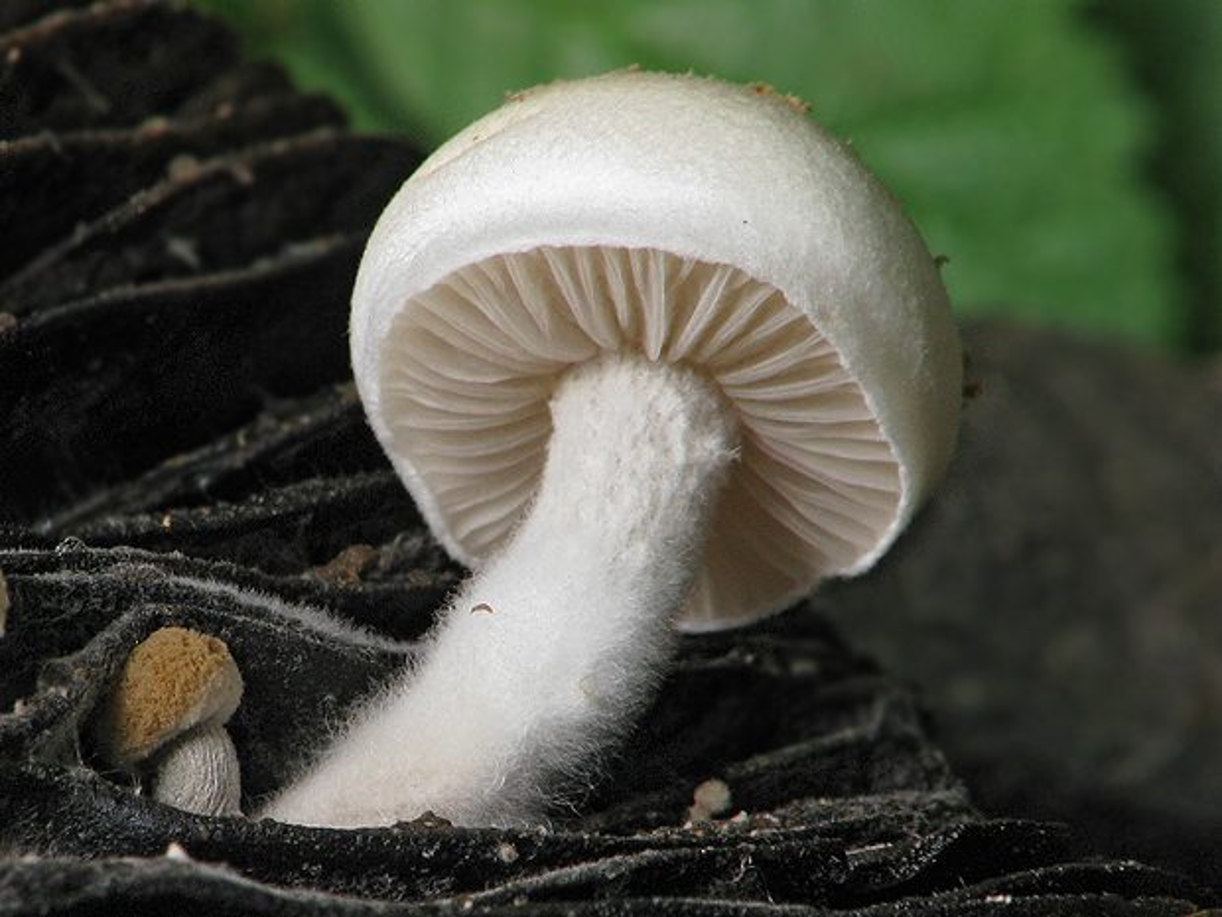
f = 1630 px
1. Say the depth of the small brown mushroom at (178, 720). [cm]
3 cm
